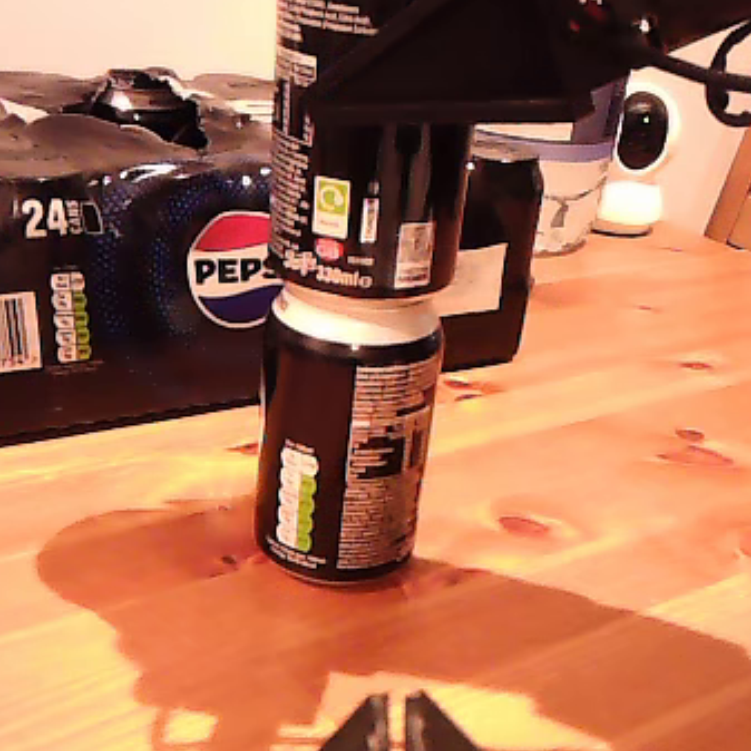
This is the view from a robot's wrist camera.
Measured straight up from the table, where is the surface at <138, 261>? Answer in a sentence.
Measured up from the table, the surface at <138, 261> is at 8.0 cm.
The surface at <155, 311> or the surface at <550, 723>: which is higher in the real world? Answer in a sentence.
The one that's higher is the surface at <155, 311>.
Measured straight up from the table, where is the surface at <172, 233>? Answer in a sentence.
Measured up from the table, the surface at <172, 233> is at 9.1 cm.
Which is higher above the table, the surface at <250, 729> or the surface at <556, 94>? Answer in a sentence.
Of the surface at <250, 729> and the surface at <556, 94>, the surface at <556, 94> is higher.
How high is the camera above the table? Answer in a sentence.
The lens's height over the table is 23.1 cm.
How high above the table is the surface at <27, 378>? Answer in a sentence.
The surface at <27, 378> is 3.2 cm above the table.
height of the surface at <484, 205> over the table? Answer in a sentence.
The surface at <484, 205> is 9.5 cm above the table.
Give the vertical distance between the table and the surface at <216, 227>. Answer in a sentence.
The surface at <216, 227> is 9.2 cm above the table.
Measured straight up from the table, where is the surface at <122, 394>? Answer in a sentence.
Relative to the table, the height of the surface at <122, 394> is 1.7 cm.
